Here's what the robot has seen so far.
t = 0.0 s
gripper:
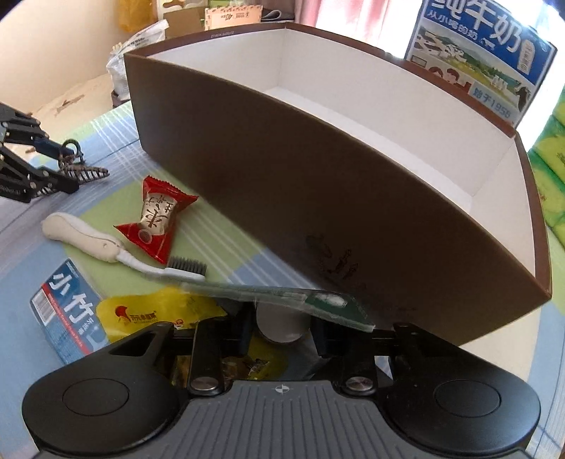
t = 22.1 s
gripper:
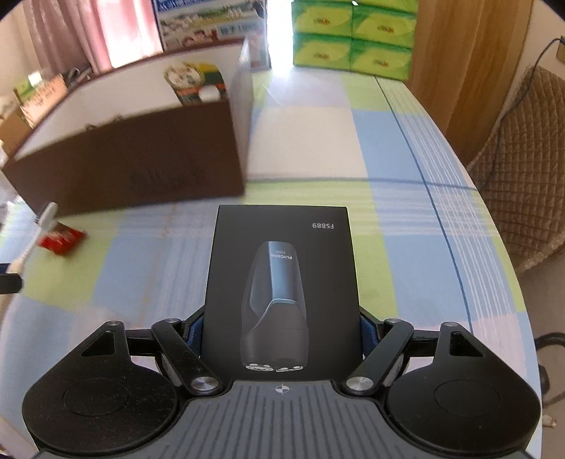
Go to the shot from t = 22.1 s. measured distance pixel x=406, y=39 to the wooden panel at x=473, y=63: 12.7 inches
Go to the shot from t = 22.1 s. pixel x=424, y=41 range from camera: 17.9 inches
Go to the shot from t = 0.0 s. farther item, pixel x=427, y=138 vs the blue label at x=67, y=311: pixel x=427, y=138
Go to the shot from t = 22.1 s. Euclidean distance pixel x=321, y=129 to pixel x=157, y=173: 9.0 inches
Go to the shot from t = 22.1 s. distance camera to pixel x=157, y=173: 9.5 inches
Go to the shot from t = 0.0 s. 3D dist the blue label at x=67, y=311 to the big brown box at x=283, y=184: 6.1 inches
